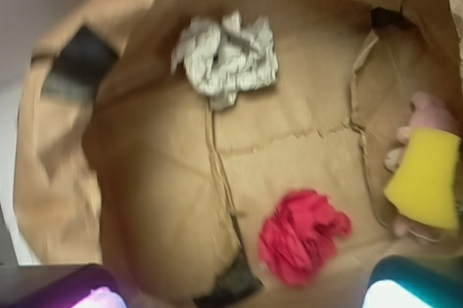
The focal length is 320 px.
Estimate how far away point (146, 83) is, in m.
0.247
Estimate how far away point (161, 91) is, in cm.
24.6
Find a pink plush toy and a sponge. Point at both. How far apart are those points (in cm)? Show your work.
Pink plush toy: at (431, 113), depth ≈ 22.9 cm
Sponge: at (420, 188), depth ≈ 18.2 cm
Gap across the image ≈ 6.3 cm
Depth gap = 22.9 - 18.2 = 4.7 cm
Distance = √(gap across the image² + depth gap²) = √(6.3² + 4.7²) = 7.9 cm
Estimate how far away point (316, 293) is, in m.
0.225
